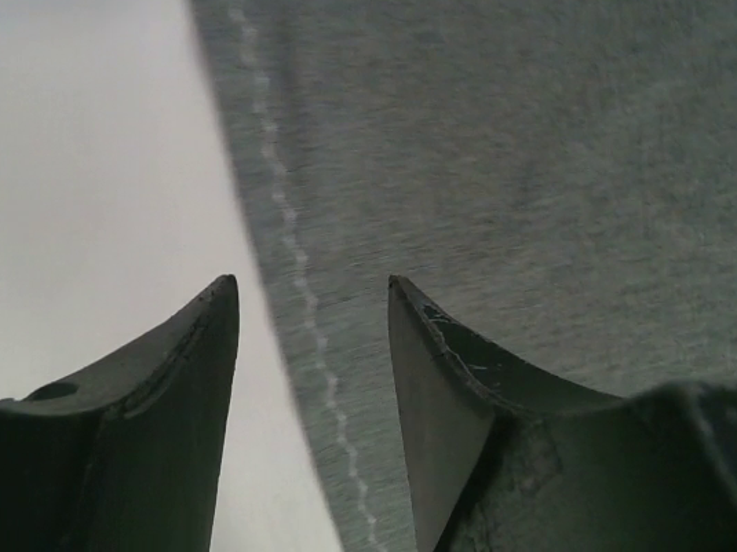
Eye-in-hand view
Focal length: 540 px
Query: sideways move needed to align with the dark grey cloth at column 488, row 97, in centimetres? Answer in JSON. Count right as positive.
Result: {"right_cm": 8.5}
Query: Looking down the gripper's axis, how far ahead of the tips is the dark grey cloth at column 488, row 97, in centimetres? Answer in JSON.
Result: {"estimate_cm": 13.2}
